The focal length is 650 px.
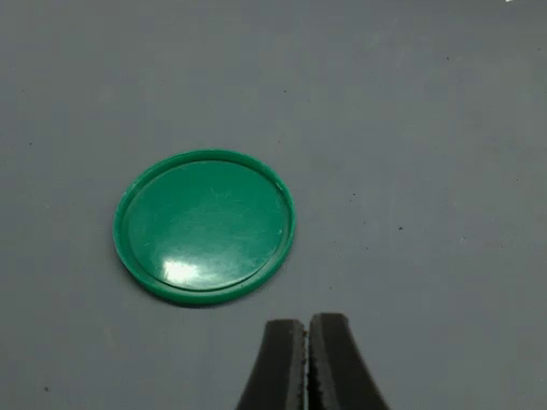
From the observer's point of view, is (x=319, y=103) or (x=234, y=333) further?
(x=319, y=103)

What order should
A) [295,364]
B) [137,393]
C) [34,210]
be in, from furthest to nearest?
[34,210], [137,393], [295,364]

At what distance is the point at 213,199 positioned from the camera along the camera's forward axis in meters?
0.325

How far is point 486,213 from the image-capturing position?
31.7 cm

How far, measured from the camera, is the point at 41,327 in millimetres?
292

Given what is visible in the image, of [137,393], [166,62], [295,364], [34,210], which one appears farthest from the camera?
[166,62]

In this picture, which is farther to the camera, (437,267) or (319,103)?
(319,103)

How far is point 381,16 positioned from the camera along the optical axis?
16.16 inches

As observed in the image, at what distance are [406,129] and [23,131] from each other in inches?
8.29

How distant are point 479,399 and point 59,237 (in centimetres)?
20.4

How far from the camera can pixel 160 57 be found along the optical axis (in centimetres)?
39.7

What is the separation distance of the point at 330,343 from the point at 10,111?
0.287 meters

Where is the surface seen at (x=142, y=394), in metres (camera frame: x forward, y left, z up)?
(0.272, 0.054, -0.077)

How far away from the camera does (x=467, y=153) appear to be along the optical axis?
340 millimetres

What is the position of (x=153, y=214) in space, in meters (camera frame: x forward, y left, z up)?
(0.321, 0.059, -0.005)

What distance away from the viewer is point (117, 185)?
1.111 ft

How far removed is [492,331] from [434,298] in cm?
2.7

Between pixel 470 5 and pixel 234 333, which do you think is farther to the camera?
pixel 470 5

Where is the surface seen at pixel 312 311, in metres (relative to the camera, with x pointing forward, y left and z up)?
(0.290, -0.017, -0.047)

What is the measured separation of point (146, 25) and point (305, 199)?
172 millimetres

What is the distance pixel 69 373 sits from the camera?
279mm

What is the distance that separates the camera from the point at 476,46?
0.389 metres

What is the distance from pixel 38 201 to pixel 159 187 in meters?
0.063
